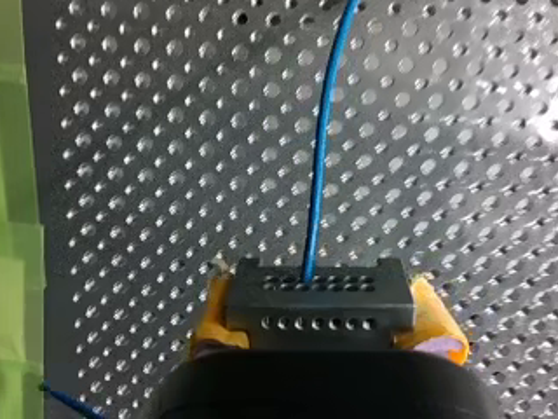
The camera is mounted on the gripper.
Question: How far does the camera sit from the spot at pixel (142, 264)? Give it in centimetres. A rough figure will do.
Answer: roughly 36 cm

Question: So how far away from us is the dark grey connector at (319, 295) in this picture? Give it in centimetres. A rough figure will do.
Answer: roughly 13 cm

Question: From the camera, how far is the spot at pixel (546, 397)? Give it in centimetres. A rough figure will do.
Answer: roughly 34 cm

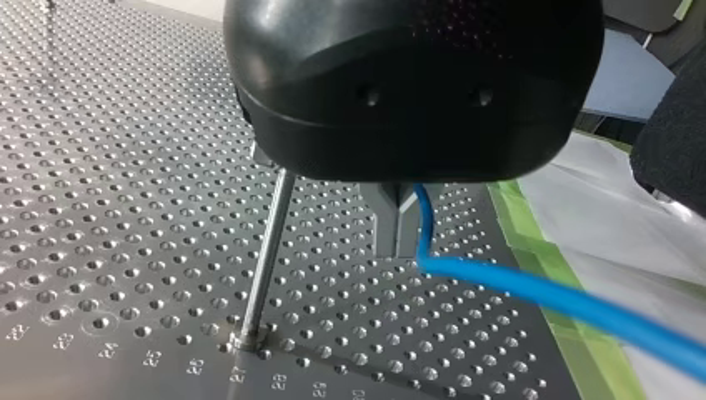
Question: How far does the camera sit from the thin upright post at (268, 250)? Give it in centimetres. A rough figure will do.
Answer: roughly 23 cm

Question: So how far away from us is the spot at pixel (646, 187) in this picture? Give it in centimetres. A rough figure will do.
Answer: roughly 79 cm

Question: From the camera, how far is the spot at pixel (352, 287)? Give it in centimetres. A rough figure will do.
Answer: roughly 32 cm

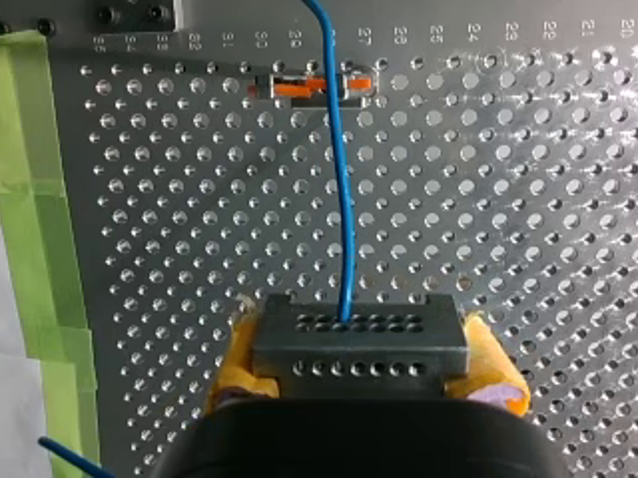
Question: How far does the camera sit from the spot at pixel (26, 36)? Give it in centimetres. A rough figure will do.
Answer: roughly 38 cm

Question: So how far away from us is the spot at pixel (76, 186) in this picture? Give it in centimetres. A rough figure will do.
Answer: roughly 40 cm

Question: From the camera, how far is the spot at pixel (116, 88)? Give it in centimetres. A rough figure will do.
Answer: roughly 38 cm

